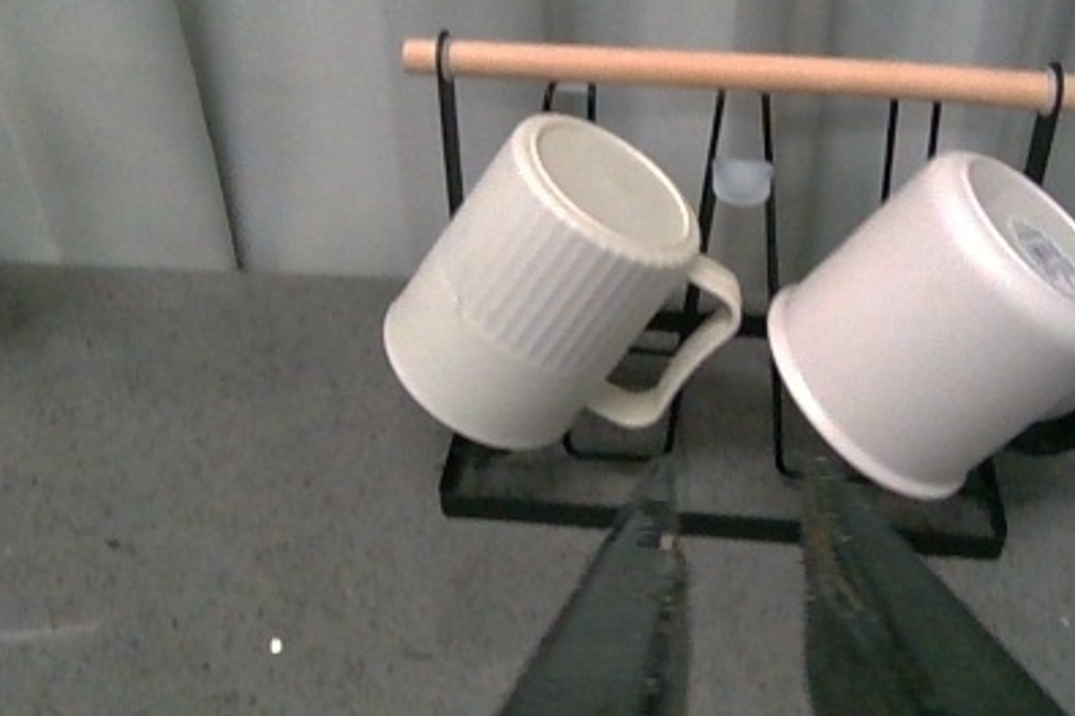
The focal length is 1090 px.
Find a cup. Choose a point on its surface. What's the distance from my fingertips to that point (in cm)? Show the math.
Where the fingertips would meet: at (713, 483), depth ≈ 10.0 cm
Cup: at (567, 246), depth ≈ 34.7 cm
Ahead = object depth − fingertip depth = 34.7 − 10.0 = 24.7 cm
Right of the fingertips ≈ -2.7 cm
Down from the fingertips ≈ -2.0 cm
Total distance = √(ahead² + right² + down²) = √(24.7² + (-2.7)² + (-2.0)²) = 24.9 cm
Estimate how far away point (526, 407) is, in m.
0.379
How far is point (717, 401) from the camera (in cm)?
50.2
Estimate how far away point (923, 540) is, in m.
0.426
